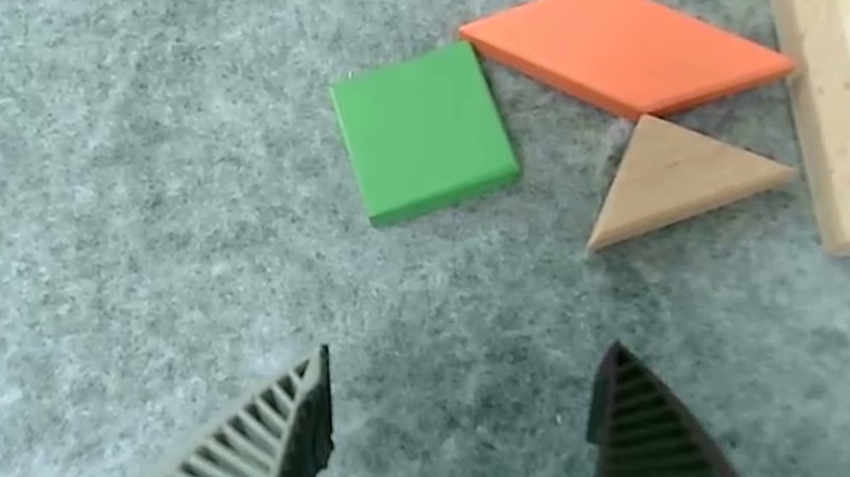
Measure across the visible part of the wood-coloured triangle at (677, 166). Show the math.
Real size ≈ 2.1 cm
Edges: (661, 119), (694, 215)
Size in the image = √((694 - 661)² + (215 - 119)²) = 102 px
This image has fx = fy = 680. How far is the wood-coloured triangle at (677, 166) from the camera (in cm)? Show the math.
Distance from the camera = focal length × real size / size in the image = 680 × 2.1 / 102 = 14.0 cm
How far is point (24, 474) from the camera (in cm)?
14.1
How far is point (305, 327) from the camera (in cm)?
14.2
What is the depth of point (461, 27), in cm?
15.2
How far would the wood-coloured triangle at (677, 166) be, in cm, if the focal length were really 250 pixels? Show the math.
Distance from the camera = focal length × real size / size in the image = 250 × 2.1 / 102 = 5.1 cm
